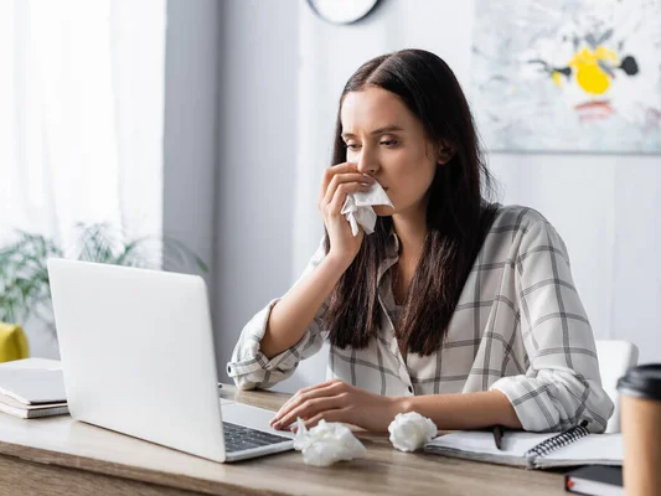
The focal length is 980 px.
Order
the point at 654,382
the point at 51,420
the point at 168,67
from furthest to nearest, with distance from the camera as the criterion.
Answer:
the point at 168,67, the point at 51,420, the point at 654,382

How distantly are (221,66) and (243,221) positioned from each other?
24.4 inches

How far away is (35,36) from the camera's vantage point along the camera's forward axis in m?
3.38

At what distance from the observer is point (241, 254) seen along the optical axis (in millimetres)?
3823

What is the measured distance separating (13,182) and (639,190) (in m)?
2.06

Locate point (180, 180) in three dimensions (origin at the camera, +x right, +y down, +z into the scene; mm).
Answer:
(-571, -257, 3727)

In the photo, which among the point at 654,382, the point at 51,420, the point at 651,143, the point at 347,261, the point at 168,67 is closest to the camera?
the point at 654,382

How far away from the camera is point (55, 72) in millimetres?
3429

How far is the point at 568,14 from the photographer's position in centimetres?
312

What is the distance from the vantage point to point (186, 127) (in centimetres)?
374

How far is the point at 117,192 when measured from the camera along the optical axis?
3577mm

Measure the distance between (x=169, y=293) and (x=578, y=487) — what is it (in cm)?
54

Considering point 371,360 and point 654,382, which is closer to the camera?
point 654,382

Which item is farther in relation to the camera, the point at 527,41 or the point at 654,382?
the point at 527,41

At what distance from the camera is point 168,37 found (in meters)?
3.61

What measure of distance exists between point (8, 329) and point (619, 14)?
81.1 inches

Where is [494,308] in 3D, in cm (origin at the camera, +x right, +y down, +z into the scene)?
(29, 11, 173)

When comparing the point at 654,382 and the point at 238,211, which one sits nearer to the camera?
the point at 654,382

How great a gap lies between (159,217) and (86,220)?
0.88ft

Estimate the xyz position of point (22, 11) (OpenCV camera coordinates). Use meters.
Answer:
(-1.05, -0.81, 3.34)

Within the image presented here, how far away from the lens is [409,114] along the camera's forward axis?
1729 mm

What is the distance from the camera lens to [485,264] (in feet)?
5.75

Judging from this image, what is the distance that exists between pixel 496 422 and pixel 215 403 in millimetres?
434
